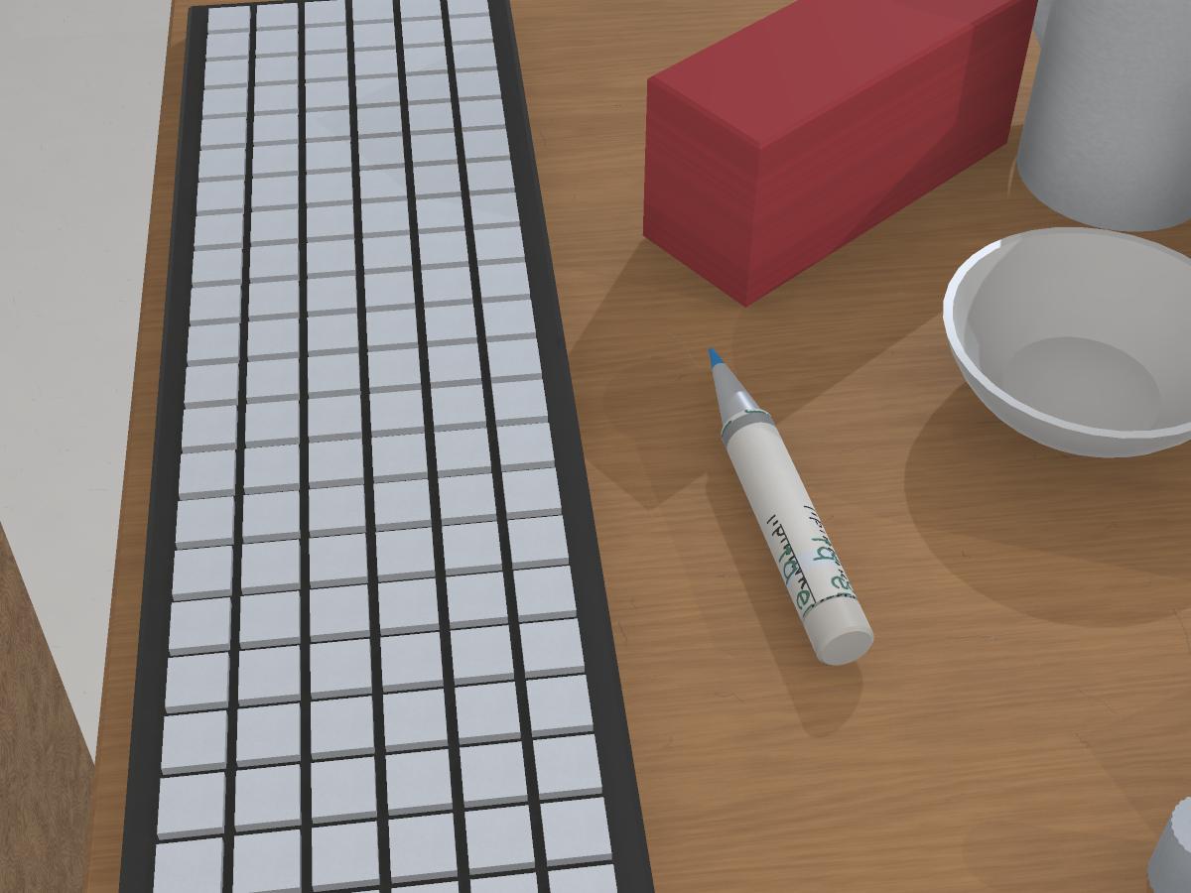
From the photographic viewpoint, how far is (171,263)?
572mm

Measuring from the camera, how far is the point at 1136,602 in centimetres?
49.0

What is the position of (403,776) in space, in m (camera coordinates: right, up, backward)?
(-0.049, -0.084, -0.429)

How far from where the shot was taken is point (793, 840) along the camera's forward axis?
43.6 centimetres

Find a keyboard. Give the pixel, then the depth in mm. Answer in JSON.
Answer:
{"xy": [369, 484], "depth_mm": 502}

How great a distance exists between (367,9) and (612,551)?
0.936ft

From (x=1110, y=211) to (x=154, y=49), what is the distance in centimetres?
151.5

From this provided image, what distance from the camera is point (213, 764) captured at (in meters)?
0.432

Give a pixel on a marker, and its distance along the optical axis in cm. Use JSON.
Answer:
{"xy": [790, 525], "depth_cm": 48.8}

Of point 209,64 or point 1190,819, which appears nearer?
point 1190,819

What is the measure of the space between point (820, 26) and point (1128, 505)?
0.192 meters

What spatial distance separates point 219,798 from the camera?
424 millimetres

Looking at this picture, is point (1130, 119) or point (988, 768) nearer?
point (988, 768)

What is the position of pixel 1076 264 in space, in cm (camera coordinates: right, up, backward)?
(16.0, 6.0, -56.0)

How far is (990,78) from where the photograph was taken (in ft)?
1.980

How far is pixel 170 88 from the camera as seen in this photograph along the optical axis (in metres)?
0.666

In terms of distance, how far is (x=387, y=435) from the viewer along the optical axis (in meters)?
0.515

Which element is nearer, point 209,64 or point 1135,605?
point 1135,605

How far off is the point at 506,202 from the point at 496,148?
3.2cm
